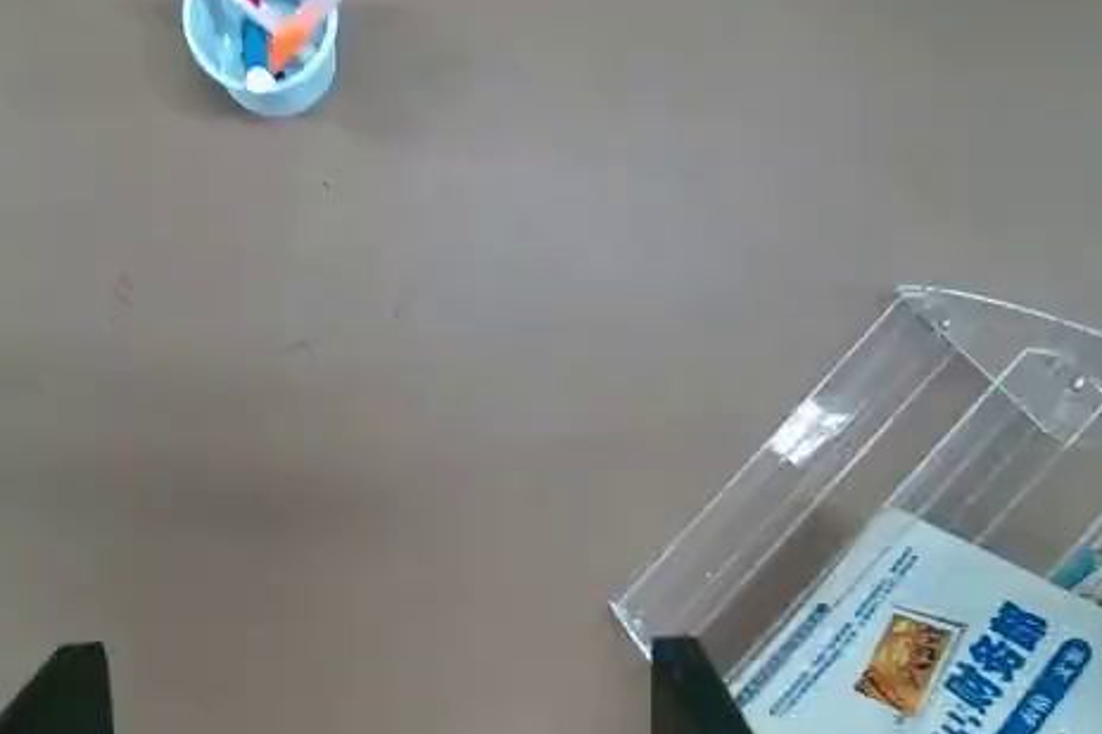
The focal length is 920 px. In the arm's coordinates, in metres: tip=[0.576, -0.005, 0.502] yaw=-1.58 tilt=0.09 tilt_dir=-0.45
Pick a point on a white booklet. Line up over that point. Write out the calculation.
White booklet: pixel (1010, 675)
Going straight down, the gripper lands at: (402, 378)
Offset right in the image ≈ 0.304 m
Offset up in the image ≈ -0.134 m
Image right, in the arm's axes = (cos(yaw), sin(yaw)) = (cos(-1.58), sin(-1.58)) = (-0.009, -1.000)
Image up, in the arm's axes = (-sin(yaw), cos(yaw)) = (1.000, -0.009)
Move = offset right * image right + offset up * image up = 0.304 * (-0.009, -1.000) + (-0.134) * (1.000, -0.009) = (-0.137, -0.303) m
Target = tip + move = (0.576, -0.005) + (-0.137, -0.303) = (0.439, -0.308) m
Length of the move = sqrt((-0.137)^2 + (-0.303)^2) = 0.333 m
Lined up already (within 0.02 m)? 0.333 >= 0.02, so no
